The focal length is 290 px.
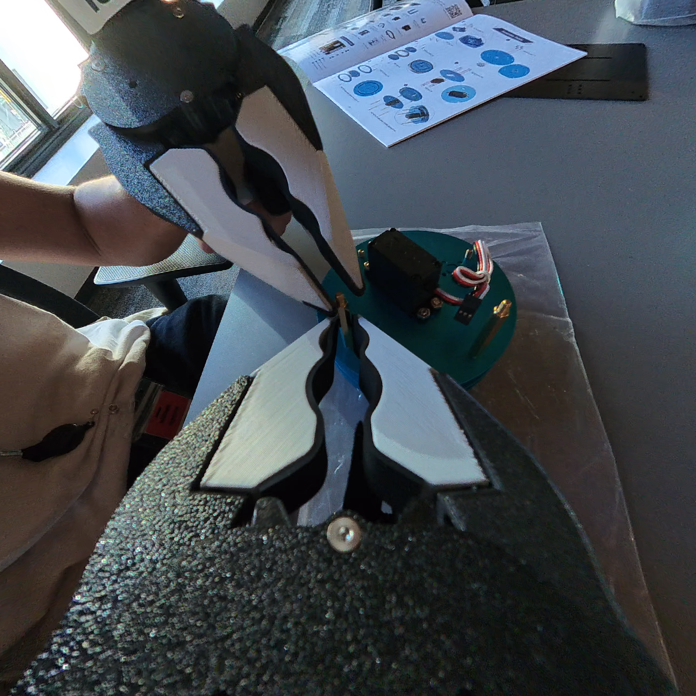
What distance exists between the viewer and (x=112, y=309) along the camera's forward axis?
1295 mm

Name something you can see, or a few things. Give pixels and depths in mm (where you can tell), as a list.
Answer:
- round teal plate (433, 339): 167 mm
- clear plastic bag (546, 395)
- black bar (602, 75): 338 mm
- open picture manual (433, 67): 395 mm
- black servo (403, 271): 152 mm

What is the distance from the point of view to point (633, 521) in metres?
0.151

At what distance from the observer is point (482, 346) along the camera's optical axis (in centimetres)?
15.1

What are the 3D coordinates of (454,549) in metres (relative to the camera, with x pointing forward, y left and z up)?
(0.049, -0.018, -0.034)

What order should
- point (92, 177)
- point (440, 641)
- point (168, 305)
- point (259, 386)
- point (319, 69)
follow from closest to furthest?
point (440, 641) < point (259, 386) < point (319, 69) < point (168, 305) < point (92, 177)

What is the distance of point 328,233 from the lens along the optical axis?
12.6cm

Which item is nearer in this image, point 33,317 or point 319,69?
point 33,317

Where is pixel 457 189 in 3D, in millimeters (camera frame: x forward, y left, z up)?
(285, -107, 154)

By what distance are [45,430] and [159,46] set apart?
0.352 meters

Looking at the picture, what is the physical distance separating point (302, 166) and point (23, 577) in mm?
399

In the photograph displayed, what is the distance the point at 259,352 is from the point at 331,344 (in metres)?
0.130

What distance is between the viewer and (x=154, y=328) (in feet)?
1.514

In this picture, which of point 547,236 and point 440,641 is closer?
point 440,641

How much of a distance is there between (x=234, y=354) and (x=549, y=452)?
223mm

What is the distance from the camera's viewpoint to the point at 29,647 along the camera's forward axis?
0.845ft

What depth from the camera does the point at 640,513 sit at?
152mm

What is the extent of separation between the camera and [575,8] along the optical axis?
0.424 m
